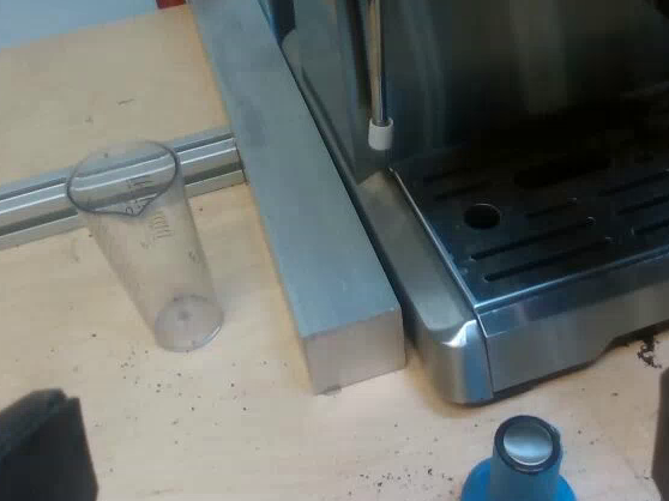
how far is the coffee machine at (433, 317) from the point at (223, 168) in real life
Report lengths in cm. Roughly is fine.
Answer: 22
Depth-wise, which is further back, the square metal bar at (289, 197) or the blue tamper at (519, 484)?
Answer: square metal bar
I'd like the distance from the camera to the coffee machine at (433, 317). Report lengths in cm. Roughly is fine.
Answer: 34
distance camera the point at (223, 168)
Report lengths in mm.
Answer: 498
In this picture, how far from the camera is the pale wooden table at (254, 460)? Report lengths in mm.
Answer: 358
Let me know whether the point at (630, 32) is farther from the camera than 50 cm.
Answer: nope
